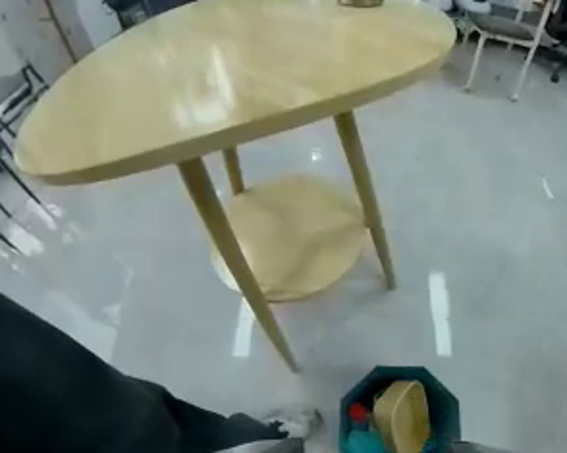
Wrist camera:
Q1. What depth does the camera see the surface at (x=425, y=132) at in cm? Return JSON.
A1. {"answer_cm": 131.5}

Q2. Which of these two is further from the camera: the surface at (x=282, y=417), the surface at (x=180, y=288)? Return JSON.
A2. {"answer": "surface at (x=180, y=288)"}

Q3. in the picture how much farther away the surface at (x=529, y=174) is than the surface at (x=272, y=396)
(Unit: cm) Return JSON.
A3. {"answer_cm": 30.4}

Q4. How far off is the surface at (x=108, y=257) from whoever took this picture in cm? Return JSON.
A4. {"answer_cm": 123.7}

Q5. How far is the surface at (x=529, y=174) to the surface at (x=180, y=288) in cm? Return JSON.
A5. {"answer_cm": 152.3}

